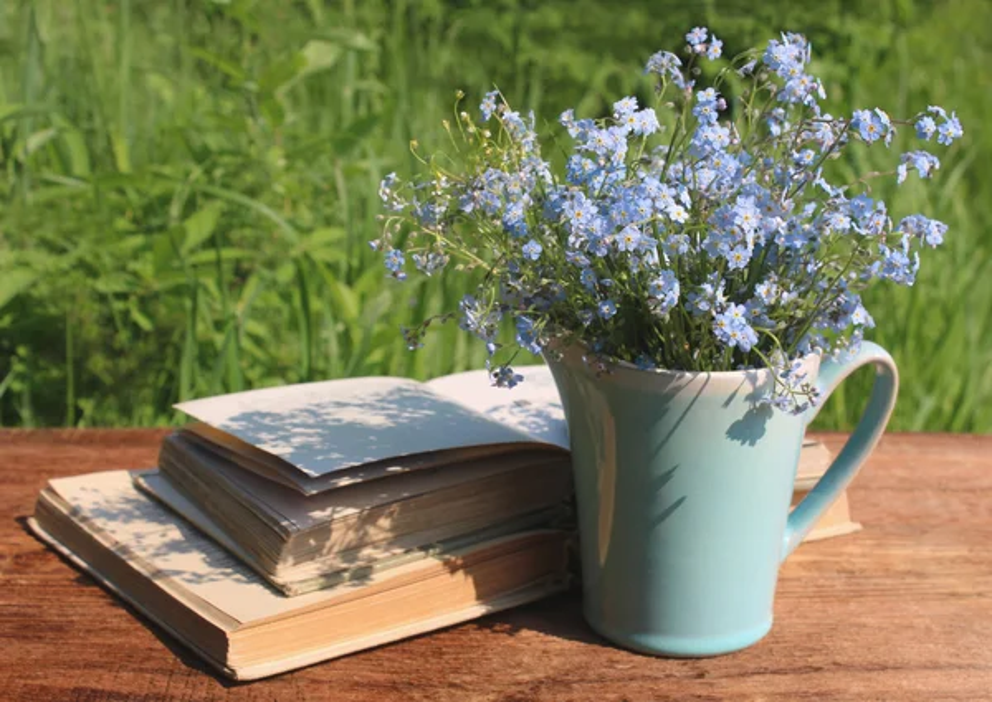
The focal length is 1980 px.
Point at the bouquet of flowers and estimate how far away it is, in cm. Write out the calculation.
Position in the image: (670, 222)
Opposite edges: (372, 241), (938, 222)
Size in the image = sqrt((938 - 372)**2 + (241 - 222)**2) = 566 px
Real size ~ 18.9 cm
Distance from the camera = focal length * real size / size in the image = 1980 * 18.9 / 566 = 66.1 cm
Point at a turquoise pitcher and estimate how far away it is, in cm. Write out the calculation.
Position in the image: (696, 494)
Opposite edges: (597, 630), (862, 346)
Size in the image = sqrt((862 - 597)**2 + (630 - 346)**2) = 388 px
Real size ~ 13.6 cm
Distance from the camera = focal length * real size / size in the image = 1980 * 13.6 / 388 = 69.4 cm
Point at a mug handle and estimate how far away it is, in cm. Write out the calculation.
Position in the image: (855, 441)
Opposite edges: (784, 559), (882, 349)
Size in the image = sqrt((882 - 784)**2 + (559 - 349)**2) = 232 px
Real size ~ 8.5 cm
Distance from the camera = focal length * real size / size in the image = 1980 * 8.5 / 232 = 72.5 cm
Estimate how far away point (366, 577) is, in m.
0.702
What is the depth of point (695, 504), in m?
0.683
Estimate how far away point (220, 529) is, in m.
0.735
